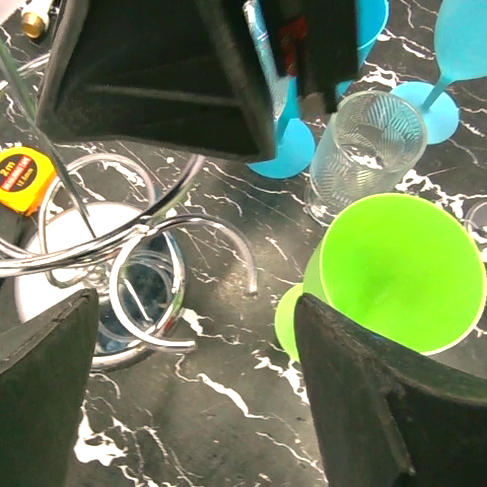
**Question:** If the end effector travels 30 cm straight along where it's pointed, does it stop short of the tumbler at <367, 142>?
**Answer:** no

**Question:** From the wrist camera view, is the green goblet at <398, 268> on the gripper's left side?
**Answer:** no

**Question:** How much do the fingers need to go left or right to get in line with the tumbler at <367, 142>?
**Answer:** right by 13.3 cm

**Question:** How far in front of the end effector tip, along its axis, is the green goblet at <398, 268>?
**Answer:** approximately 7.9 cm

